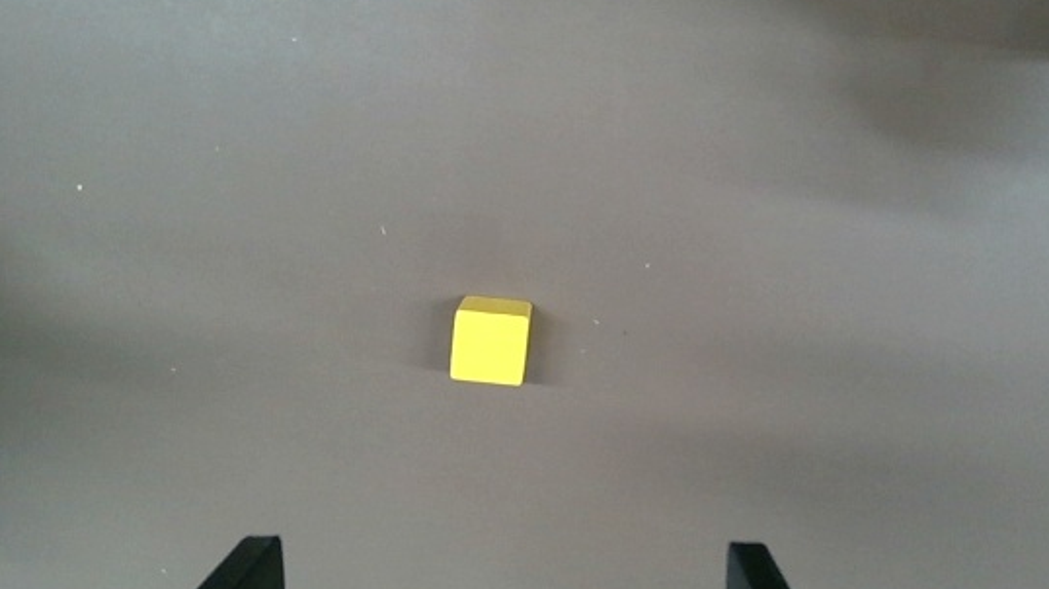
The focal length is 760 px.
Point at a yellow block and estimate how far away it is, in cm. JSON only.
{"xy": [490, 342], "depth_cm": 51.4}
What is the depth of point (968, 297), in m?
0.553
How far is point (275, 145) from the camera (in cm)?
53.7
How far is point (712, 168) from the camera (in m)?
0.537
